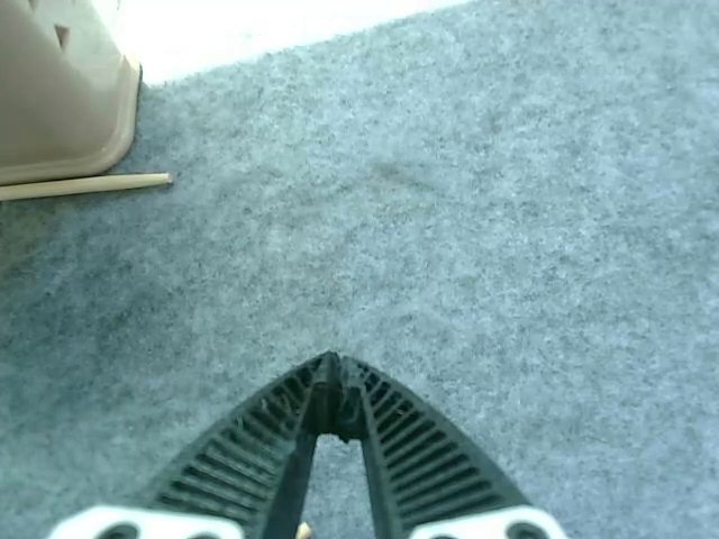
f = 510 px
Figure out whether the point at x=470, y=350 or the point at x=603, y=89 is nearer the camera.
the point at x=470, y=350
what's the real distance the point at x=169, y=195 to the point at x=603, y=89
7.2 inches
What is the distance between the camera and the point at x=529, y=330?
6.7 inches
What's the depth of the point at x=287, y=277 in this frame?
7.2 inches
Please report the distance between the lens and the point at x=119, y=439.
6.4 inches
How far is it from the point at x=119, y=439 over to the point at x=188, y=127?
4.9 inches
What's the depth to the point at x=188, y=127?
8.4 inches
